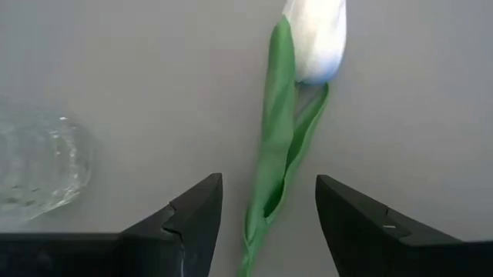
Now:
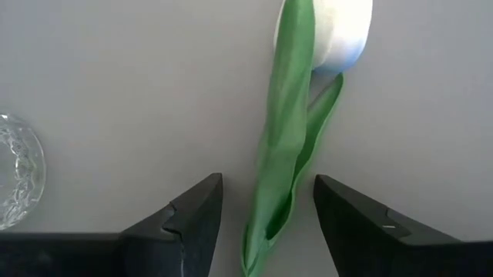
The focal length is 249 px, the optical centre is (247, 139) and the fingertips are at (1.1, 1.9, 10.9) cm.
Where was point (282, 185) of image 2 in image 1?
[275, 173]
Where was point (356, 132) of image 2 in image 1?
[341, 133]
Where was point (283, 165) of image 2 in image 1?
[275, 157]
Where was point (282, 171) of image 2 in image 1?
[275, 163]
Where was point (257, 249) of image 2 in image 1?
[256, 225]
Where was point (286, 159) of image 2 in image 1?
[277, 152]
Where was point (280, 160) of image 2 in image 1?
[273, 153]
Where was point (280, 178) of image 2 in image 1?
[276, 168]
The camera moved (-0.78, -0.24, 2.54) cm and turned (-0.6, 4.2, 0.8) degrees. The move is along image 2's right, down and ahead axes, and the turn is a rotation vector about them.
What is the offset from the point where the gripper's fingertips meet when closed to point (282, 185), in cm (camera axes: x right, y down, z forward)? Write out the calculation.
Match in image 1: (275, 173)
Lens distortion: small
Without the rotation = (275, 173) rotated by (0.6, -4.2, -0.8) degrees = (257, 170)
Parallax in x = 257 - 282 = -25 px
Pixels from centre = 257 - 247 = 10 px
Depth = (focal length · move right - pixels from centre · move ahead) / parallax = (249 · (-0.78) - 10 · 2.54) / (-25) = (-194.22 - 25.4) / (-25) = -219.62 / (-25) = 8.8 cm
Right of the camera = (x - centre x) · depth / focal length = (282 - 247) · 8.8 / 249 = 1.2 cm
Down from the camera = (y - centre y) · depth / focal length = (185 - 139) · 8.8 / 249 = 1.6 cm
From the fingertips = (right, down, depth) - fingertips = (1.2, 1.6, 8.8) - (1.1, 1.9, 10.9) = (0.1, -0.3, -2.1) cm
Between the fingers? yes
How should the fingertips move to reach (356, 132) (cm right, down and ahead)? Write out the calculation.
Match in image 1: (341, 133)
Lens distortion: small
Without the rotation = (341, 133) rotated by (0.6, -4.2, -0.8) degrees = (321, 129)
Parallax in x = 321 - 356 = -35 px
Pixels from centre = 321 - 247 = 74 px
Depth = (focal length · move right - pixels from centre · move ahead) / parallax = (249 · (-0.78) - 74 · 2.54) / (-35) = (-194.22 - 187.96) / (-35) = -382.18 / (-35) = 10.9 cm
Right of the camera = (x - centre x) · depth / focal length = (356 - 247) · 10.9 / 249 = 4.8 cm
Down from the camera = (y - centre y) · depth / focal length = (132 - 139) · 10.9 / 249 = -0.3 cm
From the fingertips = (right, down, depth) - fingertips = (4.8, -0.3, 10.9) - (1.1, 1.9, 10.9) = (3.7, -2.2, 0.0) cm
Between the fingers? no
